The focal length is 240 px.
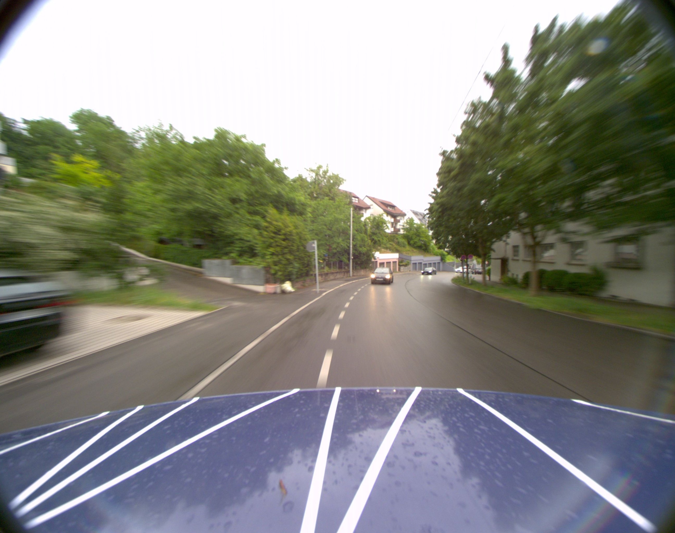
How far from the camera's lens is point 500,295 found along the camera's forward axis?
1303cm

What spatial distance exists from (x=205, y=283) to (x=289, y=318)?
8.92m

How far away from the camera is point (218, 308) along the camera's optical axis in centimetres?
863

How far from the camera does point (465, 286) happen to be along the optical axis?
19.6m

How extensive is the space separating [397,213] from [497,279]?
43254mm

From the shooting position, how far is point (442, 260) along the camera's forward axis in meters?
72.3

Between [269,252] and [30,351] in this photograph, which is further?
[269,252]

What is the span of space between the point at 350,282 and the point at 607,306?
1523cm

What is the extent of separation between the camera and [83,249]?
8026 mm

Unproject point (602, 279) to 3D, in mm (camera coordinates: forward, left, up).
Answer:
(11725, -13028, -508)

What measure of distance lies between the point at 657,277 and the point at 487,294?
617 centimetres

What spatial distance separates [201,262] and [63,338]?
47.8 ft

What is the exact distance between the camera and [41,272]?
6.89 metres

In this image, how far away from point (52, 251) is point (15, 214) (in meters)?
2.29

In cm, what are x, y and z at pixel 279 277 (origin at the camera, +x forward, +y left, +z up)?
(1287, 325, -47)

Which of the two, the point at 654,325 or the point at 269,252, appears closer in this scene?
the point at 654,325

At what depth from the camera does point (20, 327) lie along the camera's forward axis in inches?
134

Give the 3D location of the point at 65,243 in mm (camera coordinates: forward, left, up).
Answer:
(7934, 9151, 868)

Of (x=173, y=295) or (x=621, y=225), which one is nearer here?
(x=621, y=225)

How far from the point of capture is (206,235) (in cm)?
1488

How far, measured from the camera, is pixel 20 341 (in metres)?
3.37

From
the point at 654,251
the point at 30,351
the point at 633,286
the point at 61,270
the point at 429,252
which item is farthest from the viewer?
the point at 429,252

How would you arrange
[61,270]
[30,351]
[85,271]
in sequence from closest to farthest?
[30,351]
[61,270]
[85,271]
